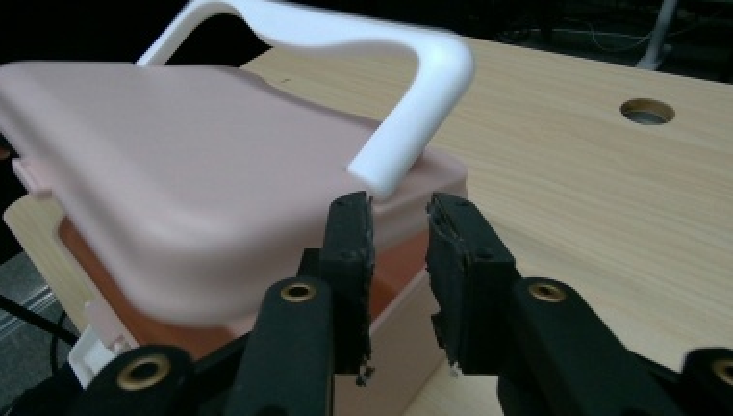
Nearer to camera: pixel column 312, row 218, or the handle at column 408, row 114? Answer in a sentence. For pixel column 312, row 218 versus the handle at column 408, row 114, closer to the camera is pixel column 312, row 218.
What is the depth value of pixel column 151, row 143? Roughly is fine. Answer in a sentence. The range from the camera to pixel column 151, row 143 is 18 centimeters.
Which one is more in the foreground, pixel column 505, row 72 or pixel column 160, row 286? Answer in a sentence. When pixel column 505, row 72 and pixel column 160, row 286 are compared by distance to the camera, the closer is pixel column 160, row 286.
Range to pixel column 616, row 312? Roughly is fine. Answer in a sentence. In this image, the depth of pixel column 616, row 312 is roughly 30 centimeters.
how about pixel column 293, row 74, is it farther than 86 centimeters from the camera no
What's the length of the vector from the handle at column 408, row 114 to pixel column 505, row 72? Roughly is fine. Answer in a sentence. Measured in 3D, the distance from the handle at column 408, row 114 to pixel column 505, row 72 is 43 centimeters.
